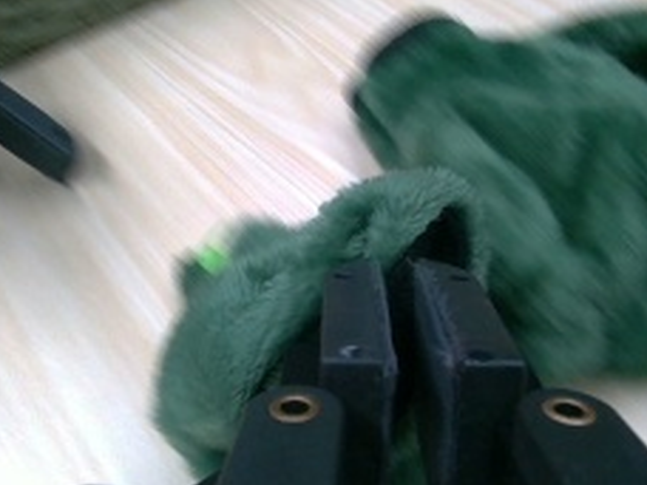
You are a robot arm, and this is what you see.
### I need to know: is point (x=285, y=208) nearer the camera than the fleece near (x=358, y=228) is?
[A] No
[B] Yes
[A]

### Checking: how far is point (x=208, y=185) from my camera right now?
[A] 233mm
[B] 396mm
[A]

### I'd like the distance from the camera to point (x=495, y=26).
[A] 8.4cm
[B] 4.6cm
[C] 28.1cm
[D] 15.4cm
[C]

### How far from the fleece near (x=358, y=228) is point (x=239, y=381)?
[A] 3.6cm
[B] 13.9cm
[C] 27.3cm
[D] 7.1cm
[A]

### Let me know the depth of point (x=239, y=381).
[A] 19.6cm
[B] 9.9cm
[B]

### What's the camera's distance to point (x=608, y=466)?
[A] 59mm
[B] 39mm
[A]

